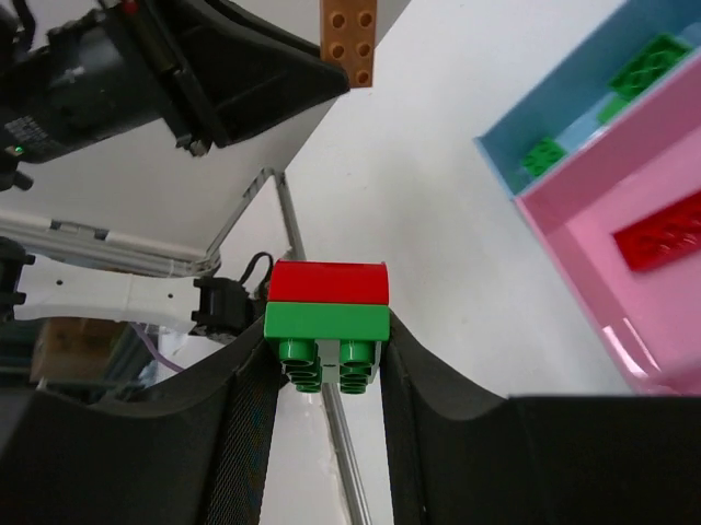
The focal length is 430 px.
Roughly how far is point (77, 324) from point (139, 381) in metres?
1.64

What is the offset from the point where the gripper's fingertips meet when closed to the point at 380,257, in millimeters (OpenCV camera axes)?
(44, -31, 392)

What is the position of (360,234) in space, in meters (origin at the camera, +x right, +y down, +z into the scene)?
(0.014, -0.047, 0.584)

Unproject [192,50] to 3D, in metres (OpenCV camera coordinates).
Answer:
(-0.084, -0.115, 0.224)

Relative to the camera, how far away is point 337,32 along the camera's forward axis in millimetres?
240

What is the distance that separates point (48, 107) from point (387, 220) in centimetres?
38.0

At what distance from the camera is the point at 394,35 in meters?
0.62

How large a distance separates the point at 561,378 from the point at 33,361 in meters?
4.80

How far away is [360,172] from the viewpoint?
0.61 meters

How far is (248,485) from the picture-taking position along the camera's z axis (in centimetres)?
9.2

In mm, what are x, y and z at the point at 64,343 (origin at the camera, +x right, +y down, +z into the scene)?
(-2662, 698, 3940)

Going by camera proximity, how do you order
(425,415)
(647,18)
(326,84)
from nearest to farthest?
1. (425,415)
2. (326,84)
3. (647,18)

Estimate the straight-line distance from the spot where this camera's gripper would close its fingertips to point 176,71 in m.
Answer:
0.17

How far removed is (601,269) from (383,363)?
0.951 ft

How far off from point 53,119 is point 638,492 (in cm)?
30.0

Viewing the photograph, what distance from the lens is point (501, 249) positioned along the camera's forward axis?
1.352ft

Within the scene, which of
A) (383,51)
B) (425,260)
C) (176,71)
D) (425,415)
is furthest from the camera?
(383,51)

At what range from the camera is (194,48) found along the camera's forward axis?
0.22 m

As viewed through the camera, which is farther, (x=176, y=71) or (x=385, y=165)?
(x=385, y=165)

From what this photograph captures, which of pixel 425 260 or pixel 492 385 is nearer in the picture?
pixel 492 385

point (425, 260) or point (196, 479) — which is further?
point (425, 260)

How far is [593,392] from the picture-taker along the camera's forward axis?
32.3 centimetres

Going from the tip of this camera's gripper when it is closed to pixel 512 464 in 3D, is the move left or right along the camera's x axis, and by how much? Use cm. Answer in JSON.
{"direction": "right", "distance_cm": 2.0}

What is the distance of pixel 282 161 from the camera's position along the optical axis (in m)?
0.85

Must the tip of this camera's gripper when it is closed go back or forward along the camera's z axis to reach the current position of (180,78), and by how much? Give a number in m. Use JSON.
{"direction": "forward", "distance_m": 0.075}

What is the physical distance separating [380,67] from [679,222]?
1.561 feet

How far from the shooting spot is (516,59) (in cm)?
44.7
